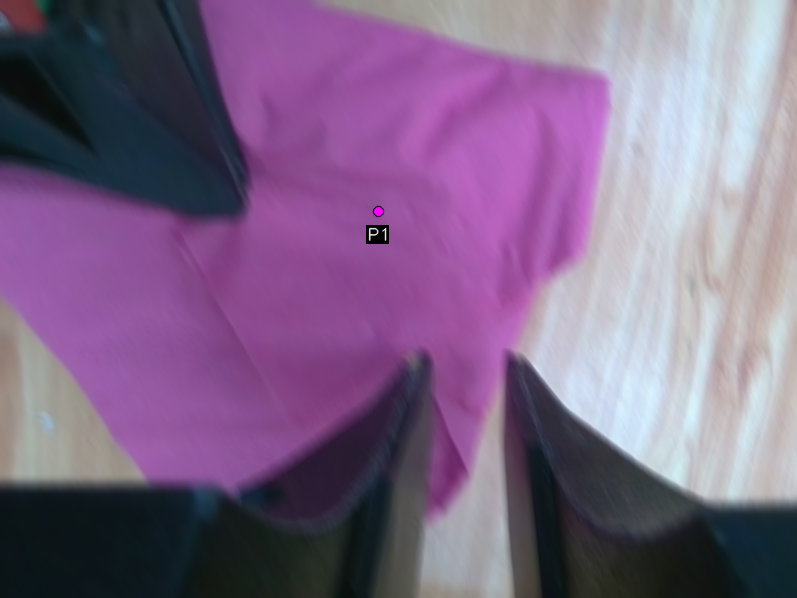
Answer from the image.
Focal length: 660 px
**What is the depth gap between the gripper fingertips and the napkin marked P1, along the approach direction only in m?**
0.045

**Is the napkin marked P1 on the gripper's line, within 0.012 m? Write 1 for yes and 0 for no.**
0

